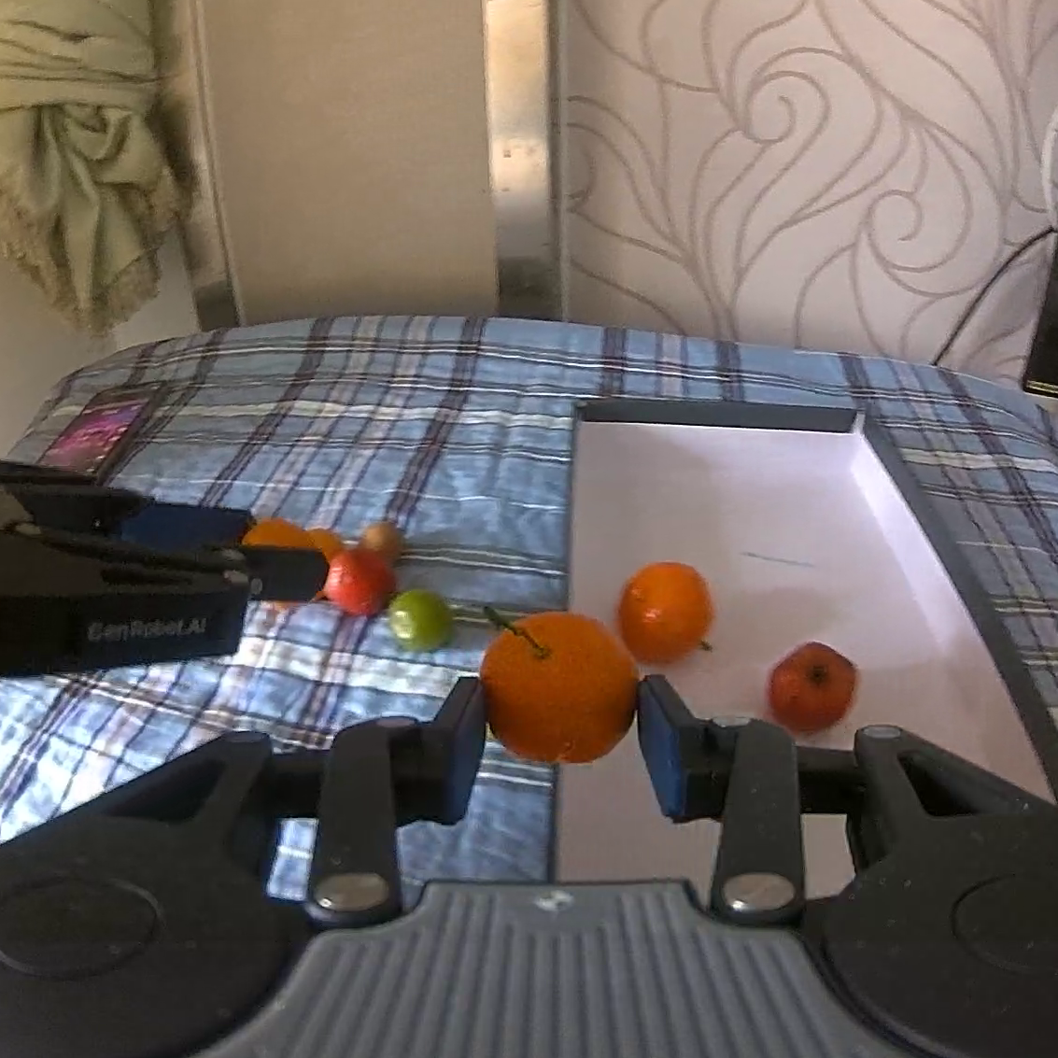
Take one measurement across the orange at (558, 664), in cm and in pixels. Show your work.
Actual size: about 3.2 cm
Opposite edges: (558, 612), (558, 760)
Apparent size = 760 - 612 = 148 px
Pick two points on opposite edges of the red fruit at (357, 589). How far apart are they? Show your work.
Actual size: about 2.9 cm
Opposite edges: (350, 613), (370, 552)
Apparent size = sqrt((370 - 350)^2 + (613 - 552)^2) = 64 px
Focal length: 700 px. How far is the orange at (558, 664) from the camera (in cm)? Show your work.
Distance = focal length * actual size / apparent size = 700 * 3.2 / 148 = 15.1 cm
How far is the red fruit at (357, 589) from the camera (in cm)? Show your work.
Distance = focal length * actual size / apparent size = 700 * 2.9 / 64 = 31.7 cm
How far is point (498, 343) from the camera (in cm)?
50.8
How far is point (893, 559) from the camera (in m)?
0.328
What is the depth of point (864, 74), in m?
0.476
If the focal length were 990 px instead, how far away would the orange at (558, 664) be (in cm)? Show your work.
Distance = focal length * actual size / apparent size = 990 * 3.2 / 148 = 21.4 cm
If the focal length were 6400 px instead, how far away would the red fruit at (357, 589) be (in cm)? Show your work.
Distance = focal length * actual size / apparent size = 6400 * 2.9 / 64 = 290.0 cm
